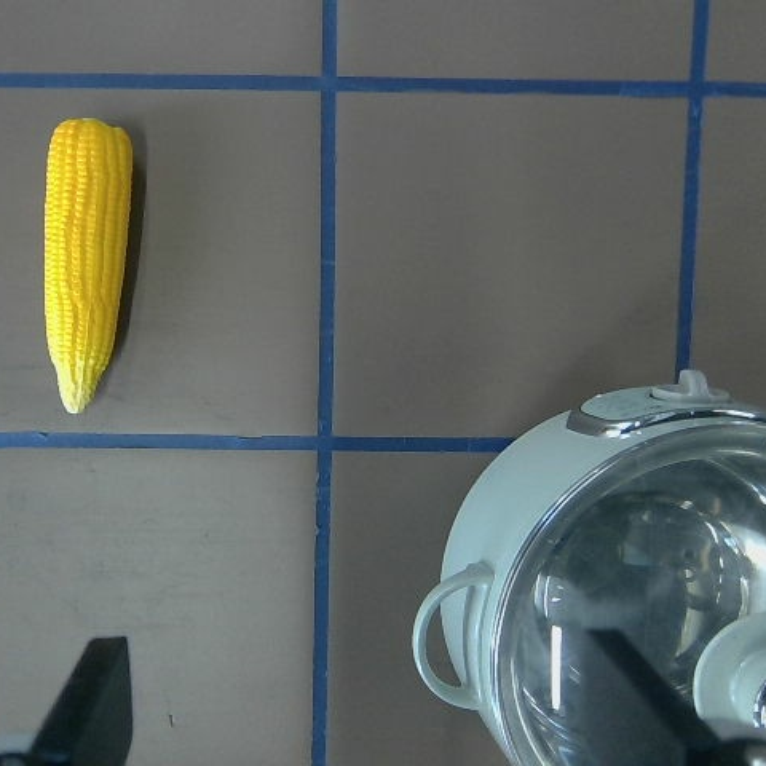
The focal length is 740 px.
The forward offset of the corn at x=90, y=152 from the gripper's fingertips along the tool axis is 305 millimetres.
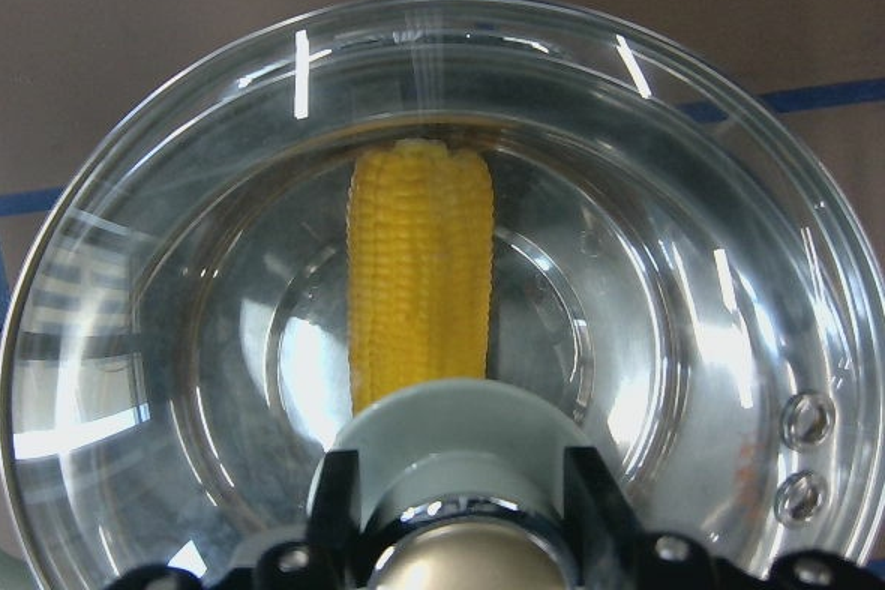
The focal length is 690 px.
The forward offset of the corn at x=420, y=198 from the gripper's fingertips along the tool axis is 71 millimetres.
